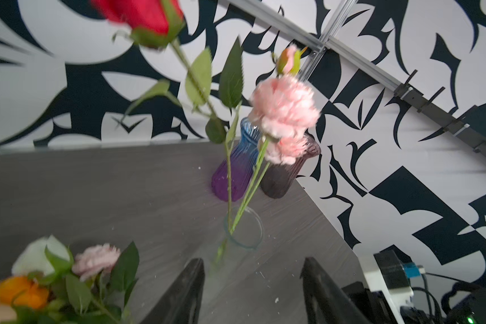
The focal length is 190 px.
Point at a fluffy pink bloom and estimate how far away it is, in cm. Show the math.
Location: (98, 257)
Opposite edges: (91, 247), (99, 271)
Apparent size = √((99 − 91)² + (271 − 247)²) = 25 px
Actual size ≈ 3.8 cm
Depth = focal length × actual size ÷ apparent size = 190 × 3.8 ÷ 25 = 28.9 cm
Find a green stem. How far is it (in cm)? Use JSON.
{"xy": [96, 303], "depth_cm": 26.0}
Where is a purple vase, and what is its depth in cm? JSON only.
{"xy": [275, 183], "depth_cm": 63.2}
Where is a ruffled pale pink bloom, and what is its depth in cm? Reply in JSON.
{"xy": [283, 152], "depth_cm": 26.5}
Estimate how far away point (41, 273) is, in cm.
24.8
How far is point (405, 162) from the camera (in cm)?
59.7
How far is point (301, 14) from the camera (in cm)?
59.3
